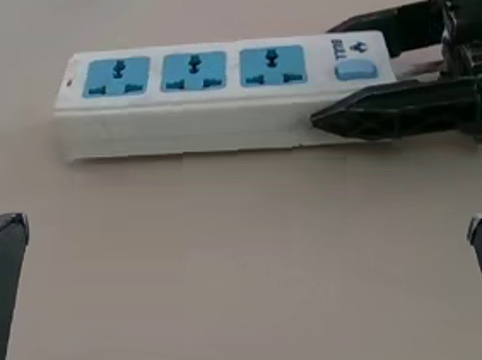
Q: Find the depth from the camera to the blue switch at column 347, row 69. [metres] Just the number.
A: 0.333
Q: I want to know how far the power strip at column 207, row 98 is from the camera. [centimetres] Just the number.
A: 33.7
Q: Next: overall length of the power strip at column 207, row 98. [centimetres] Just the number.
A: 15.7
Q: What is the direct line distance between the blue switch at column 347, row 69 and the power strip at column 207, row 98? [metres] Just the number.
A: 0.070
